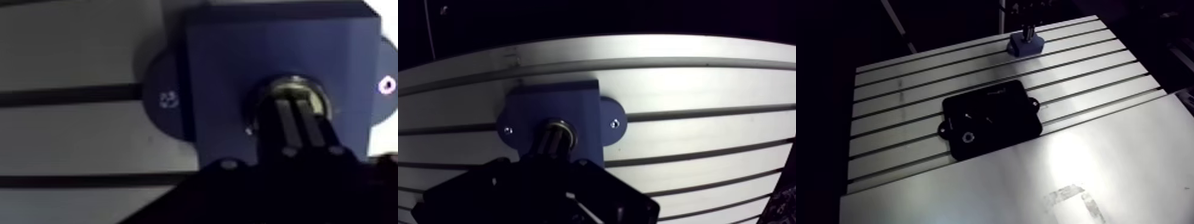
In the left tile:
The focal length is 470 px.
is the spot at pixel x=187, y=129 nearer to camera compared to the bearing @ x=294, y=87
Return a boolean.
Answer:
False
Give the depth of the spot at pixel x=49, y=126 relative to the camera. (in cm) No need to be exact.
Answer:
I'd estimate 22cm.
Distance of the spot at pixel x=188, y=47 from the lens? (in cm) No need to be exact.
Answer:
17cm or so.
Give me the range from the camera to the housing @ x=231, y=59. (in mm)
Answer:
175mm from the camera.
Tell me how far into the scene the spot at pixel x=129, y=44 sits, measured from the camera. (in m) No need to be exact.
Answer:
0.20m, roughly.
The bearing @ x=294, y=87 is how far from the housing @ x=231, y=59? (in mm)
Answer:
Around 26mm.
